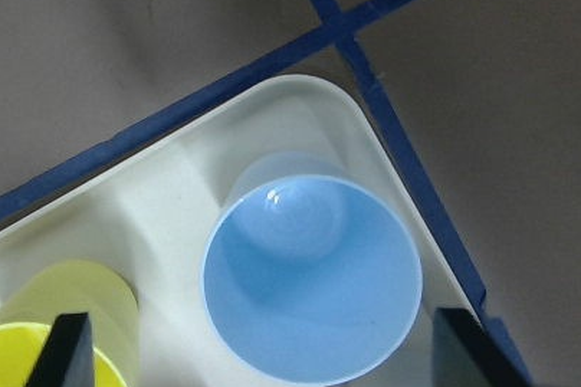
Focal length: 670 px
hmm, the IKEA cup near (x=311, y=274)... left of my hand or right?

right

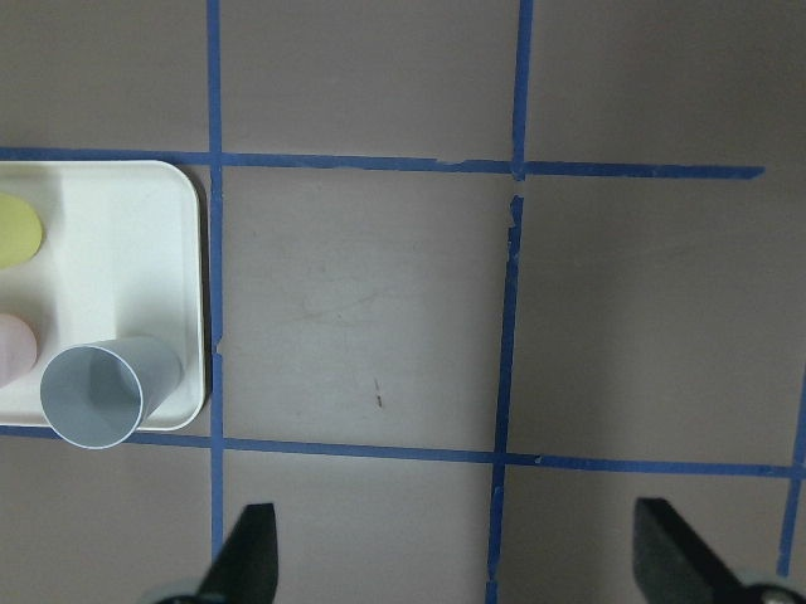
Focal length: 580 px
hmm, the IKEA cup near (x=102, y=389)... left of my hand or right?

left

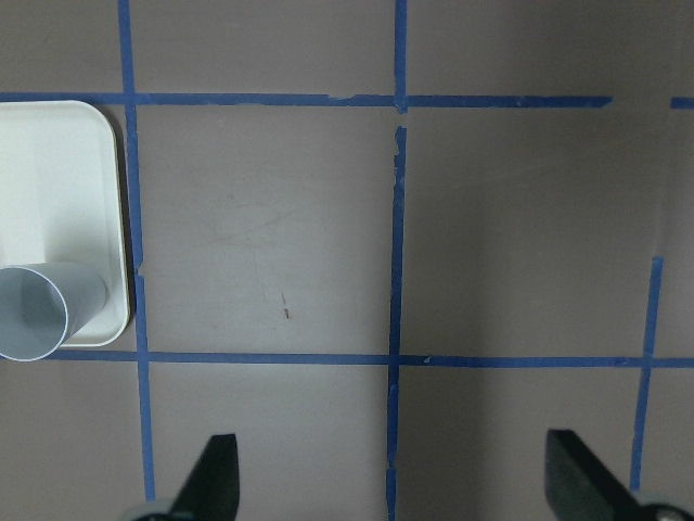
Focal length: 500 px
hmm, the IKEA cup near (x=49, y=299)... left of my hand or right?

left

